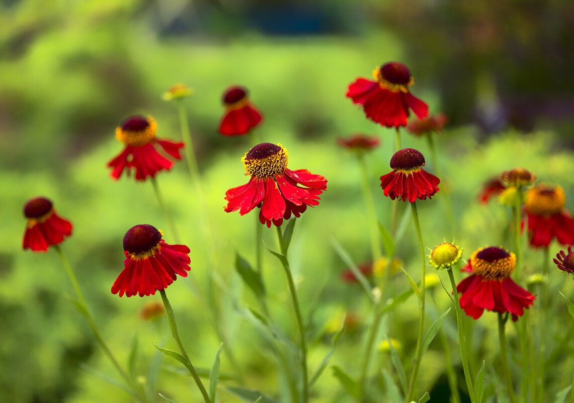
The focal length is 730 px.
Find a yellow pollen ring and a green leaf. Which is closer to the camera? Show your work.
Yellow pollen ring: at (493, 266), depth ≈ 31.9 cm
Green leaf: at (328, 353), depth ≈ 37.2 cm
Comparison: 31.9 < 37.2
Answer: yellow pollen ring
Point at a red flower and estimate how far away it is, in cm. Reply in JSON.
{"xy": [273, 186], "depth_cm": 31.6}
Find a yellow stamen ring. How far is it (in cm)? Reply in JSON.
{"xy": [138, 135], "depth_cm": 41.5}
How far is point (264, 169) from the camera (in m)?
0.32
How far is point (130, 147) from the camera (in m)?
0.41
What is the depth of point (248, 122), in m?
0.44
